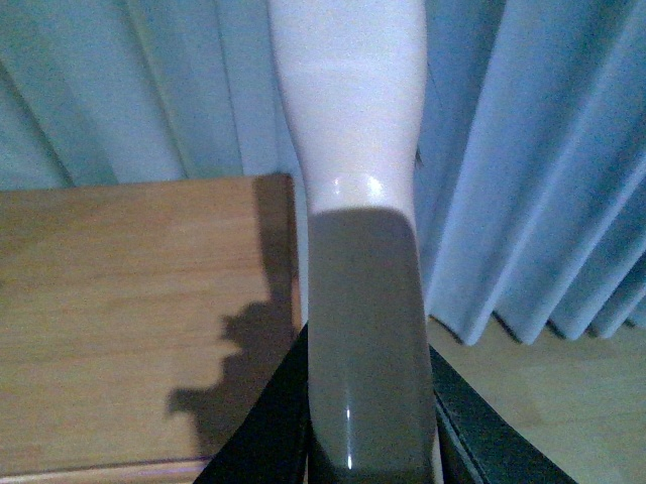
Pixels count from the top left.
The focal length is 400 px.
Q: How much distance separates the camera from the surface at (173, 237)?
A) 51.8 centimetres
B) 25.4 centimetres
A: A
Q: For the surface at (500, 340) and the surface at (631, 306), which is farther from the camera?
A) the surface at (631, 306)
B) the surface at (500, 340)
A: B
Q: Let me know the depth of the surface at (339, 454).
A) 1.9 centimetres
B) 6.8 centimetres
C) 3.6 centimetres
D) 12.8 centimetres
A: B
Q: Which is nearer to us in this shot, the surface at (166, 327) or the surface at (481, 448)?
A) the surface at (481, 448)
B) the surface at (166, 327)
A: A
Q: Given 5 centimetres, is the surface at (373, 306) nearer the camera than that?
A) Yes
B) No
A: B
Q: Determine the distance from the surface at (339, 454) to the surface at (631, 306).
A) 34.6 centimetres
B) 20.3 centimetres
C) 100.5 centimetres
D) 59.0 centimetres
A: C
